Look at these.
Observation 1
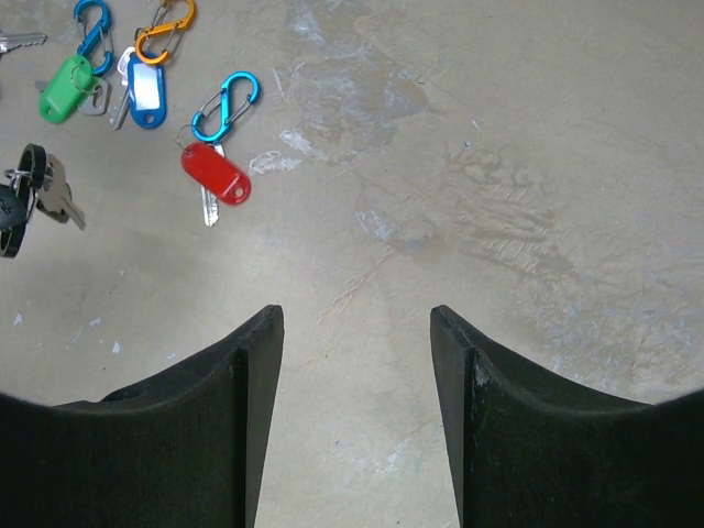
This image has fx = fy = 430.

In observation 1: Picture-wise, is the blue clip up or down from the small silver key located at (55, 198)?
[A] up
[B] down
A

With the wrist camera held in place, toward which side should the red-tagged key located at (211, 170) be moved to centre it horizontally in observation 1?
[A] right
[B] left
A

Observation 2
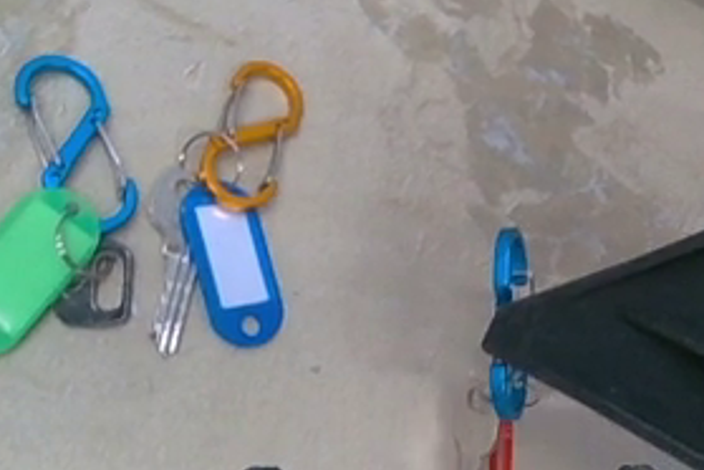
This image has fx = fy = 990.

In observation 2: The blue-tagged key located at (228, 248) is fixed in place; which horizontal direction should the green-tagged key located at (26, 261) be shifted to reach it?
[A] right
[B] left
A

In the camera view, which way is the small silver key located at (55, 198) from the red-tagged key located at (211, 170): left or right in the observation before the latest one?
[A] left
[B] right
A

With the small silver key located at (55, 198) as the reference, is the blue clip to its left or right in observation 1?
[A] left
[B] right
B

